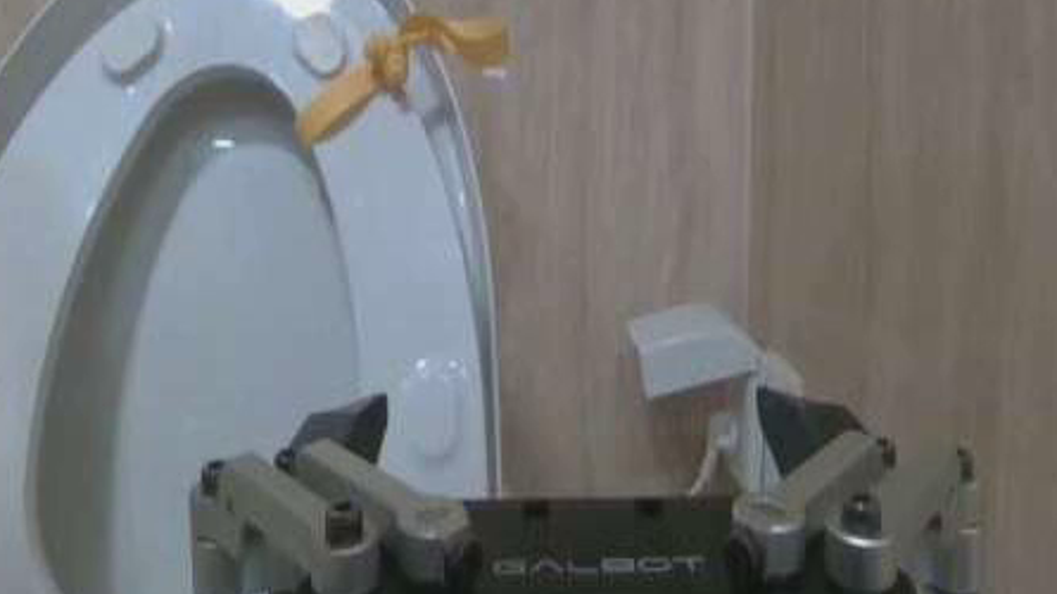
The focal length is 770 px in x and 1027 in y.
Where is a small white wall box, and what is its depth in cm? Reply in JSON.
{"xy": [690, 345], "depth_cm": 71.2}
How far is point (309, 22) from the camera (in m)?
0.523
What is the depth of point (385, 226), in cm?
49.7
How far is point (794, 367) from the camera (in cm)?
72.4
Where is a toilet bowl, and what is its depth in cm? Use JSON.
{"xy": [150, 281], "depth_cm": 53.3}
